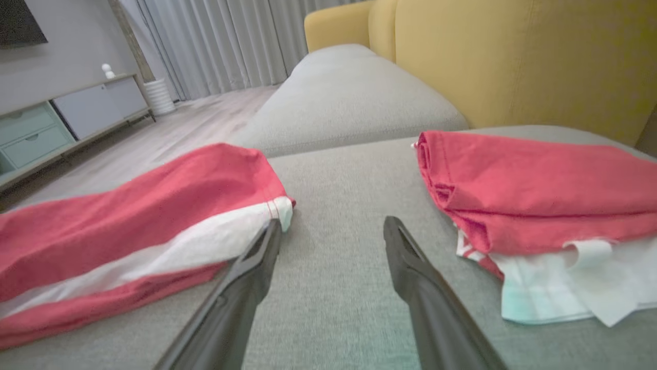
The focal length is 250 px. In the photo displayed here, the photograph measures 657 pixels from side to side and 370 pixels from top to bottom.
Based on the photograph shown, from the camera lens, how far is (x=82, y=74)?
2161 millimetres

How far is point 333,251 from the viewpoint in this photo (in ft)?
0.64

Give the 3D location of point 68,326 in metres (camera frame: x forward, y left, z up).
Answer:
(0.170, 0.187, -0.086)

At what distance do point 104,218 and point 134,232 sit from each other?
3.7 cm

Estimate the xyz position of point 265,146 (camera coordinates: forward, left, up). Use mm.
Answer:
(548, 139, 128)

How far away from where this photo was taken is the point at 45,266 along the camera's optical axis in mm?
176

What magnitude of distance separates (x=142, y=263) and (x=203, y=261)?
5.1 cm

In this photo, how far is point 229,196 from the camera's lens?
0.677ft

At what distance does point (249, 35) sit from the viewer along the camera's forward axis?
120.02 inches

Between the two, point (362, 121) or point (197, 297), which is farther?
point (362, 121)

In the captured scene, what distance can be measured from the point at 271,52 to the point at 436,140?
11.714 ft

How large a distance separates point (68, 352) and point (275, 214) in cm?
16.7

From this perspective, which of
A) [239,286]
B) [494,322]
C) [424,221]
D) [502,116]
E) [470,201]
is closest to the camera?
[239,286]

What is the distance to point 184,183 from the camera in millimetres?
198

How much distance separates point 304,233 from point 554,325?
6.71 inches

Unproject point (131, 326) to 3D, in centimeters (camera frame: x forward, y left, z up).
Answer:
(16.8, 13.5, -8.2)

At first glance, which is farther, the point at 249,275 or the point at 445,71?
the point at 445,71

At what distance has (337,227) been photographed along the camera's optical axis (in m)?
0.21

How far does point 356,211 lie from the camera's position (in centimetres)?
22.9

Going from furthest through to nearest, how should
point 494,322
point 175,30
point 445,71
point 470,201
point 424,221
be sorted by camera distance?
point 175,30, point 445,71, point 424,221, point 470,201, point 494,322

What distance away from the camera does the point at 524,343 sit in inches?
5.05

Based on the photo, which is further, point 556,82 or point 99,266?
point 556,82

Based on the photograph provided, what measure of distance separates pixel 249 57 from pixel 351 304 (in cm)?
376.5
